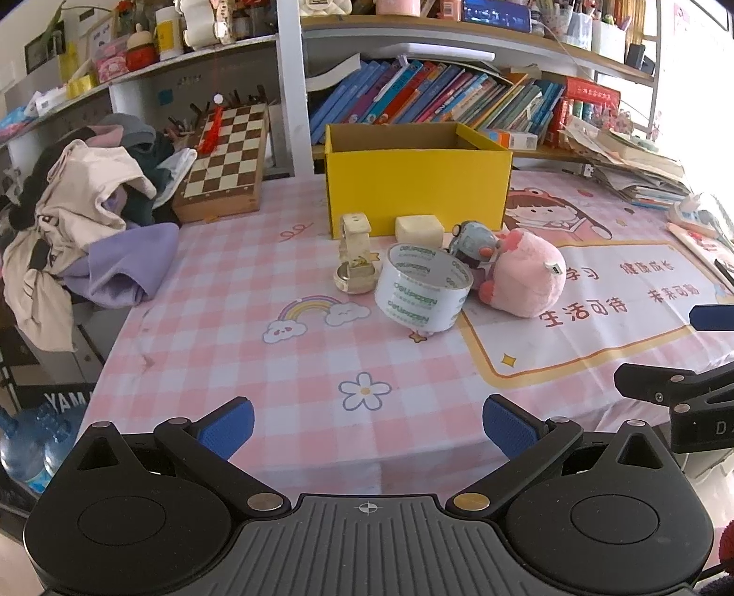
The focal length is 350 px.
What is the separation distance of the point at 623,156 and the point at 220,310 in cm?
79.5

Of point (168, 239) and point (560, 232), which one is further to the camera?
point (560, 232)

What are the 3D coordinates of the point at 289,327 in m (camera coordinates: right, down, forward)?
(-0.073, 0.027, 0.328)

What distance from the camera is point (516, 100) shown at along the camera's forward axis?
69.8 cm

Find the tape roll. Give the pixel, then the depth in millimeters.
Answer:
(423, 288), 278 millimeters

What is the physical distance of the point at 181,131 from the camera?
0.720 meters

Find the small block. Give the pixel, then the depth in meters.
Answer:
[418,229], 0.418 meters

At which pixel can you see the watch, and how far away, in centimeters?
[355, 253], 32.0 centimeters

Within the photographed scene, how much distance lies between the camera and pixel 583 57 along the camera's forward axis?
1.843 feet

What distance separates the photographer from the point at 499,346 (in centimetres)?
29.9

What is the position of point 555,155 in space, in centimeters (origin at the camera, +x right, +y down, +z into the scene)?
(45.7, -35.3, 72.3)

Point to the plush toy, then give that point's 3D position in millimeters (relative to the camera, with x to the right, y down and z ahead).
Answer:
(527, 276), at (144, -20, 293)

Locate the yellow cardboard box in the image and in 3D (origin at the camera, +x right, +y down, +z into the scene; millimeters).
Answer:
[416,187], at (61, -138, 420)

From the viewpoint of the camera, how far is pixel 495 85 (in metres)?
0.678

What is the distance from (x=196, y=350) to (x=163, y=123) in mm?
781

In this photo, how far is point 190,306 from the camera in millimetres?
359

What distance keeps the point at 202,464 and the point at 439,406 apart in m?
0.211

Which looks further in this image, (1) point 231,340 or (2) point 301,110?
(2) point 301,110

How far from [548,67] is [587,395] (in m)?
0.984

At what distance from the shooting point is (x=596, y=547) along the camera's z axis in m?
0.038

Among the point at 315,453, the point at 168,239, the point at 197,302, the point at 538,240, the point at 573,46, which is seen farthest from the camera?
the point at 573,46

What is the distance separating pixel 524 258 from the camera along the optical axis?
29.3cm

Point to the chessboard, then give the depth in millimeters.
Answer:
(225,156), 549 millimeters
